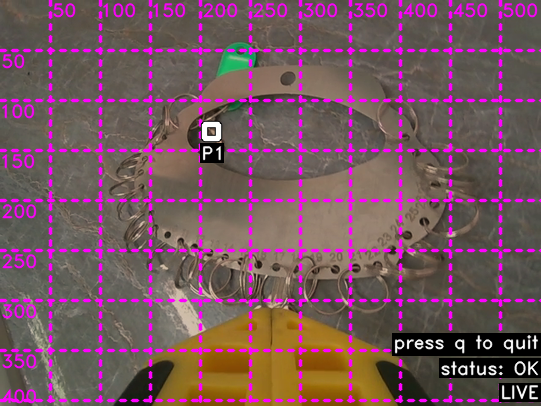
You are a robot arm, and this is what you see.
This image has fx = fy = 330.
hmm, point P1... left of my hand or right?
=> left
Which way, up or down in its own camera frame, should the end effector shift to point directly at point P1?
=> up
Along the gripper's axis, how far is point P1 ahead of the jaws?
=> ~0.136m
